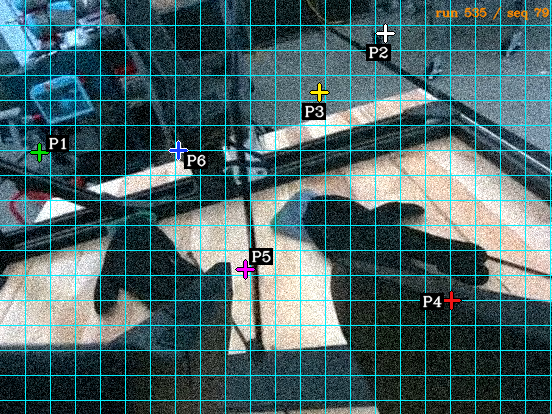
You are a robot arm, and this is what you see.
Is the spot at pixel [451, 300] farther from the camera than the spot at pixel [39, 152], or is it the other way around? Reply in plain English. Between the spot at pixel [39, 152] and the spot at pixel [451, 300], the one that lies farther from the camera is the spot at pixel [39, 152].
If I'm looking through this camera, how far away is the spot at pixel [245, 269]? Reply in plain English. Looking through the camera, the spot at pixel [245, 269] is about 44 centimetres away.
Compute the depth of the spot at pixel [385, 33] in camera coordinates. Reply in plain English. The depth of the spot at pixel [385, 33] is 363 centimetres.
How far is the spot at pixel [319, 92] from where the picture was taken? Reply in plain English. In camera coordinates, the spot at pixel [319, 92] has a depth of 294 centimetres.
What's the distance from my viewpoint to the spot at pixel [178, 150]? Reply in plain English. In camera coordinates, the spot at pixel [178, 150] has a depth of 50 centimetres.
